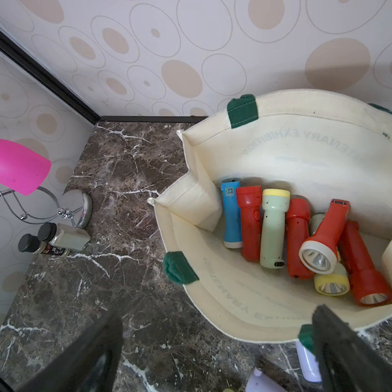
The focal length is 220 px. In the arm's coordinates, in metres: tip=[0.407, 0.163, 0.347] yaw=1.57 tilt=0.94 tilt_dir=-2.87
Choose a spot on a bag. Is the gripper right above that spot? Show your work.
Bag: pixel (328, 135)
Spot straight below the gripper: (273, 310)
Gap right in the picture: about 0.091 m
Gap up in the picture: about 0.188 m
Picture right, in the arm's axes = (cos(yaw), sin(yaw)) = (cos(1.57), sin(1.57)) = (0.001, 1.000)
Picture up, in the arm's axes = (-sin(yaw), cos(yaw)) = (-1.000, 0.001)
Move = gap right * picture right + gap up * picture up = 0.091 * (0.001, 1.000) + 0.188 * (-1.000, 0.001) = (-0.188, 0.091) m
Goal = tip + move = (0.407, 0.163) + (-0.188, 0.091) = (0.219, 0.254) m
Distance to move = sqrt((-0.188)^2 + 0.091^2) = 0.209 m
Lined up (within 0.02 m)? 0.209 >= 0.02, so no
